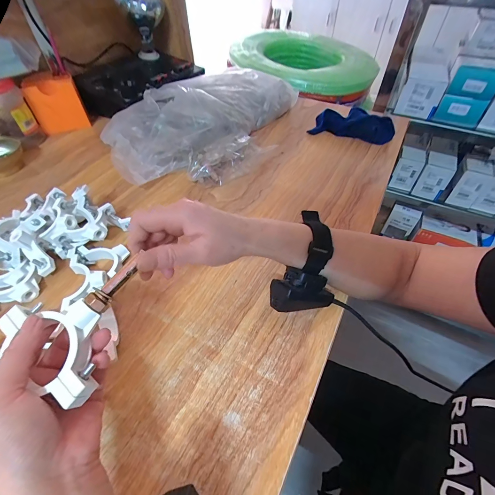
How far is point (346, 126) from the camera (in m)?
0.564
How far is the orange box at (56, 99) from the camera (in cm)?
60.1
